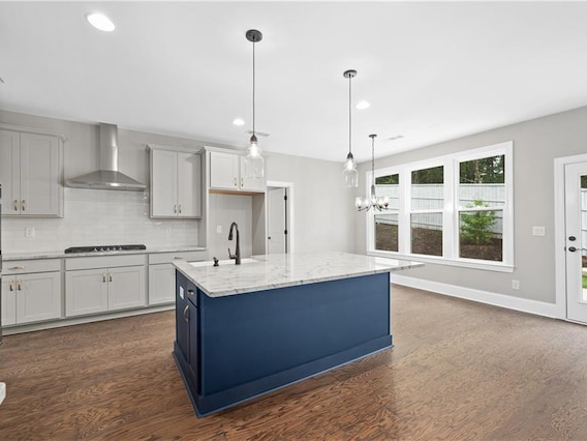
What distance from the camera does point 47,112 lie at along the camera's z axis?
146 inches

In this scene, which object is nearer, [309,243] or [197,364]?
[197,364]

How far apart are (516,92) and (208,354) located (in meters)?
4.06

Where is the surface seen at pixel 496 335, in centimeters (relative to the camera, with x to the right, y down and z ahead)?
(227, 129, 337)

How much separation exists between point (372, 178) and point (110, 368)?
17.3ft

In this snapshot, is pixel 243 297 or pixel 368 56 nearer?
pixel 243 297

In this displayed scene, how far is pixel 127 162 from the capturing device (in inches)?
172

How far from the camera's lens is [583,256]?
376 cm

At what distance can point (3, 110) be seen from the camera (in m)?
3.62

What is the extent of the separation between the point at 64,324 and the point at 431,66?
501 centimetres

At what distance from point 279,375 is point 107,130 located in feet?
12.9

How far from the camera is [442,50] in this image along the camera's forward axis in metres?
2.52

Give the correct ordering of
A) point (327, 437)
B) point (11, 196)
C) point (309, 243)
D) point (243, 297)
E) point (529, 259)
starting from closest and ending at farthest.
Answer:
1. point (327, 437)
2. point (243, 297)
3. point (11, 196)
4. point (529, 259)
5. point (309, 243)

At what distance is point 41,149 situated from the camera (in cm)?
367

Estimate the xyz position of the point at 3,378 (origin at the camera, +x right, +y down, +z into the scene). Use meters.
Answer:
(-2.40, 1.30, 2.41)

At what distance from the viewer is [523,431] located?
6.15ft

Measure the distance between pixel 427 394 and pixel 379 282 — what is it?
0.99m

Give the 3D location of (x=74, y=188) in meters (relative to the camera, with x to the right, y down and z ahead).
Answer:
(-3.02, -0.43, 4.04)

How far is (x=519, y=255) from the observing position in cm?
436

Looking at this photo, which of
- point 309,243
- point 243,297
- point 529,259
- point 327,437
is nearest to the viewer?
point 327,437

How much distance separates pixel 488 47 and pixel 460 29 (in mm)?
409

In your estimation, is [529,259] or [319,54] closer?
[319,54]

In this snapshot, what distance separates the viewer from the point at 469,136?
491 cm
